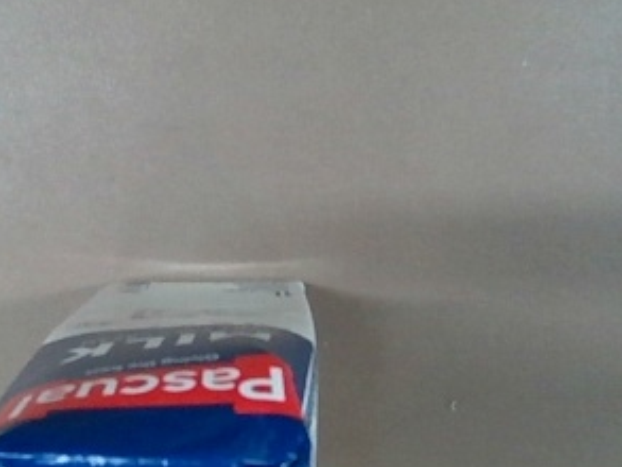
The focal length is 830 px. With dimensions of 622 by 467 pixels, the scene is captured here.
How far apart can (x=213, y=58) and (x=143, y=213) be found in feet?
0.208

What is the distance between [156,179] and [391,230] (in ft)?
0.298

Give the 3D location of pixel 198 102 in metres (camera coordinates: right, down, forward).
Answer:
(-0.042, -0.048, 0.306)

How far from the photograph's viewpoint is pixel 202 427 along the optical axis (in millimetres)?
135

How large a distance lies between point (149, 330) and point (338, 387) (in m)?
0.136

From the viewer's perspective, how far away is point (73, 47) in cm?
30.0

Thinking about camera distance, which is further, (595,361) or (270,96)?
(595,361)

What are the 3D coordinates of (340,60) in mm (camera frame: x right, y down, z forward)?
(10, -63, 308)

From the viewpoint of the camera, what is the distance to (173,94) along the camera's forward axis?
11.99 inches

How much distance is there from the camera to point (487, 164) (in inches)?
12.47

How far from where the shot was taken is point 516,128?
31.6 centimetres

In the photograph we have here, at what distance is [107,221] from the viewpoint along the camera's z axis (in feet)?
1.009

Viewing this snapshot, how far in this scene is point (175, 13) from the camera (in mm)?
302

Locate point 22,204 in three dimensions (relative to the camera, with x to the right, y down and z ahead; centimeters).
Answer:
(-11.0, -1.1, 30.4)

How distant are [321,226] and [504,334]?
0.082m

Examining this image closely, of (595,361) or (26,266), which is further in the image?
(595,361)

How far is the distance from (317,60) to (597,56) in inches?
4.04

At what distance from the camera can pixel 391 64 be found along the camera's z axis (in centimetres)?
31.0

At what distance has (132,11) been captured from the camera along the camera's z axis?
0.300 m

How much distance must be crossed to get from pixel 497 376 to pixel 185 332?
17.1 cm
